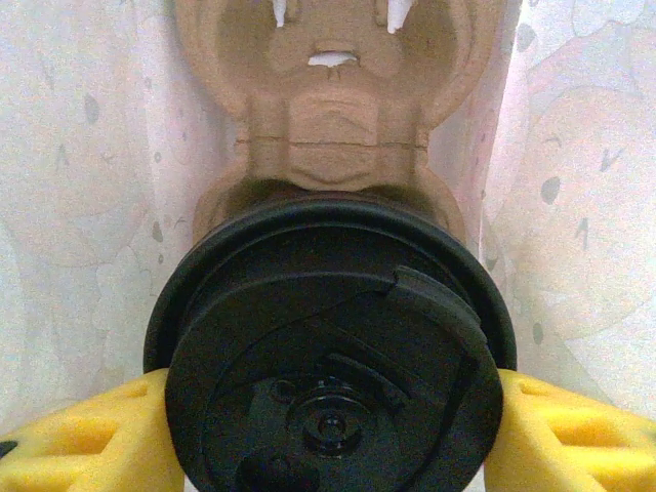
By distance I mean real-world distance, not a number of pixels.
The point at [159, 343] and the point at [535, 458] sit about 0.080 m from each other.
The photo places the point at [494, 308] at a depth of 0.091 m.
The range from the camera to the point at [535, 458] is 0.065 m.
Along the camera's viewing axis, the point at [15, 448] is 0.062 m out.
